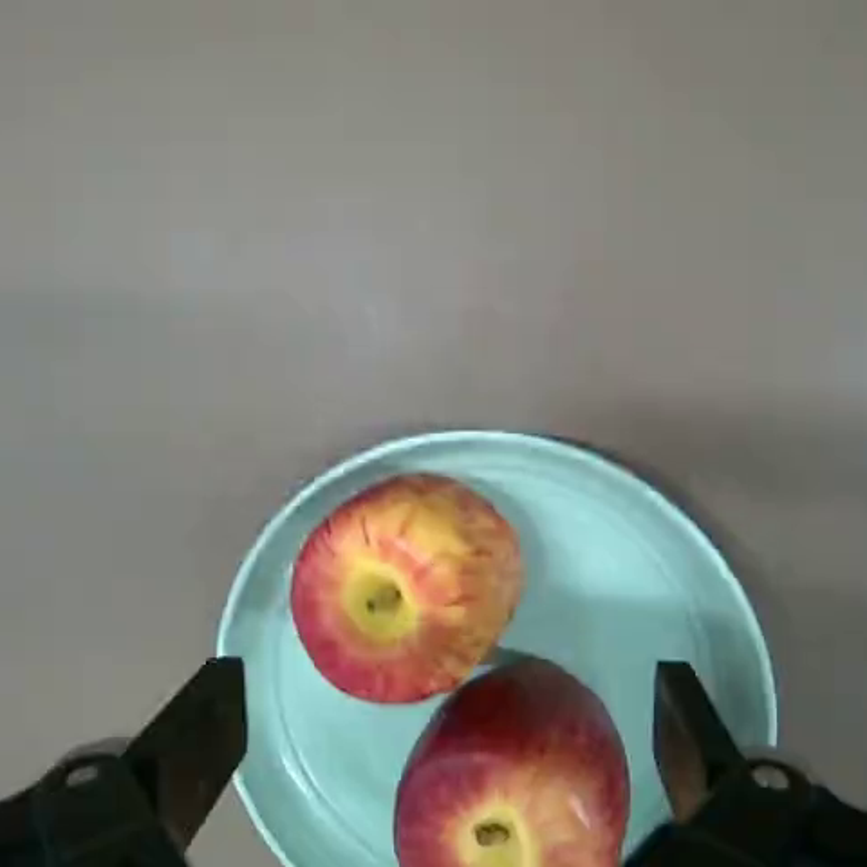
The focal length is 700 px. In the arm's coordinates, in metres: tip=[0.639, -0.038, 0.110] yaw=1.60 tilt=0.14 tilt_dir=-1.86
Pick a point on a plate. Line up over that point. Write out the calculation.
Plate: at (320, 795)
Where the gripper would land: (488, 602)
Gap right in the picture ≈ -0.075 m
Gap up in the picture ≈ -0.096 m
Picture right, in the arm's axes = (cos(yaw), sin(yaw)) = (cos(1.60), sin(1.60)) = (-0.029, 1.000)
Picture up, in the arm's axes = (-sin(yaw), cos(yaw)) = (-1.000, -0.029)
Move = gap right * picture right + gap up * picture up = -0.075 * (-0.029, 1.000) + (-0.096) * (-1.000, -0.029) = (0.098, -0.072) m
Target = tip + move = (0.639, -0.038) + (0.098, -0.072) = (0.737, -0.110) m
Distance to move = sqrt(0.098^2 + (-0.072)^2) = 0.122 m
Lined up before moving (within 0.02 m)? 0.122 >= 0.02, so no
